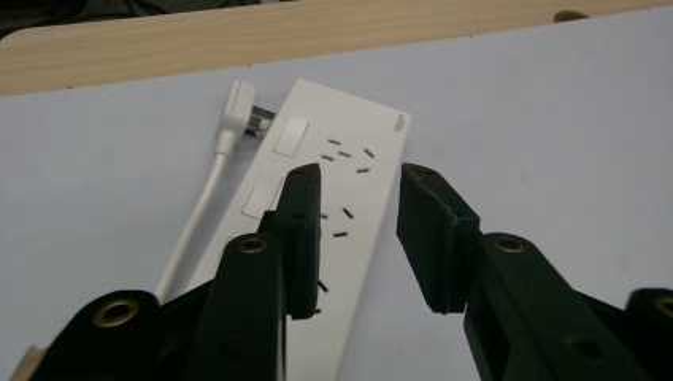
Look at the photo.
Operator: how far is it the wooden strip at pixel (238, 40) to the white plug at pixel (238, 108)
Use centimetres.
Robot: 12.8 centimeters
Operator: What depth would a depth sensor at the camera report for the white power strip at pixel (334, 197), in centimetres?
Robot: 20.2 centimeters
Operator: Can you tell how far the white plug at pixel (238, 108) is from the camera, in centimetres?
Robot: 21.4 centimeters
Operator: What distance is the wooden strip at pixel (238, 40) from the camera at, in centimetres?
Robot: 30.7 centimeters
Operator: Which is the closer of the two, pixel (100, 157) or pixel (294, 53)?
Robot: pixel (100, 157)
Operator: Depth check: is pixel (267, 97) in front of pixel (327, 159) from the camera's point of view?
Robot: no
Operator: What's the camera's distance to pixel (403, 286), in centimetres?
Robot: 20.6 centimeters
Operator: For the log: distance between pixel (465, 251) and the white power strip at pixel (334, 197), in centimetres?
Robot: 12.7 centimeters
